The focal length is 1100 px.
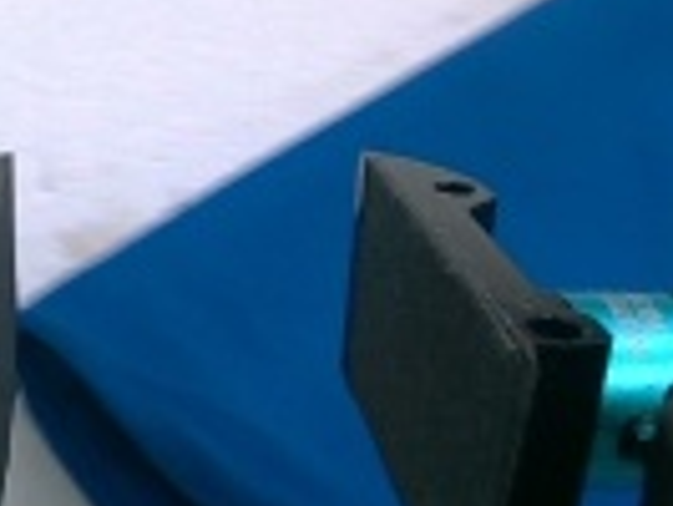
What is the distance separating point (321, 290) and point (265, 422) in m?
0.03

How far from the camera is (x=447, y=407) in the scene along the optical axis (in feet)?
0.30

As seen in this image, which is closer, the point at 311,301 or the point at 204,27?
the point at 311,301

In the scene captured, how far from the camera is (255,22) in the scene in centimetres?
19.4

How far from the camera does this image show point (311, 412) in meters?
0.16

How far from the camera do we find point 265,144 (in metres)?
0.18

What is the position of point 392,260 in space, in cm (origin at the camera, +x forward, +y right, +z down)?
(10.6, 0.5, 0.1)

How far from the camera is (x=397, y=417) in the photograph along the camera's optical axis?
103mm

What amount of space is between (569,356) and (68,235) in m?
0.10

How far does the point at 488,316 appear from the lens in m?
0.09

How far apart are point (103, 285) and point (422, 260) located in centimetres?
7.2

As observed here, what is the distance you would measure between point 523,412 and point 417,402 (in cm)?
1.8

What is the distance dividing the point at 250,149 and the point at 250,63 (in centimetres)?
1.8

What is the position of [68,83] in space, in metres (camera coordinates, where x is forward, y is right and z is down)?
(0.175, -0.044, -0.028)

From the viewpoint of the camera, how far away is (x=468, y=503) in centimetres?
8.9

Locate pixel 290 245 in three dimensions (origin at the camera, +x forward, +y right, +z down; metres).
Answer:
(0.171, -0.008, -0.001)

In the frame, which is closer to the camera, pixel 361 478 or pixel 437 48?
pixel 361 478

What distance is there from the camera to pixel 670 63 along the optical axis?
21.5 cm

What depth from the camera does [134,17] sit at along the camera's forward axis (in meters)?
0.19

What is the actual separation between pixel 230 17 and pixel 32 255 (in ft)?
0.20
